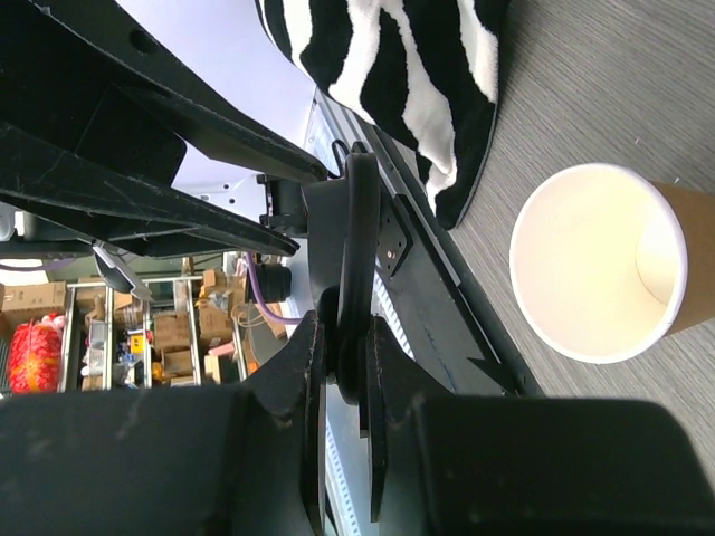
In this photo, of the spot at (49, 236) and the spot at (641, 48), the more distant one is the spot at (49, 236).
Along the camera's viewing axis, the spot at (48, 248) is 44 cm out.
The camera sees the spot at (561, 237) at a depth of 23 cm.
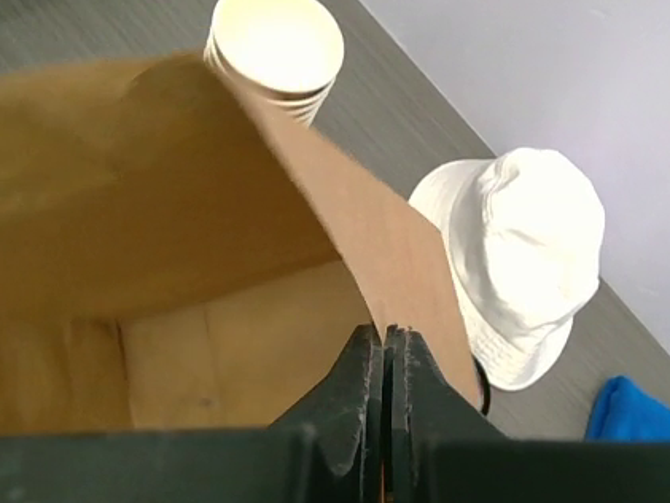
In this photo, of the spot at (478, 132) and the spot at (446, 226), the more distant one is the spot at (478, 132).
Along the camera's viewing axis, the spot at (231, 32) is 41 cm out.
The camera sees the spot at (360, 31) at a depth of 75 cm.
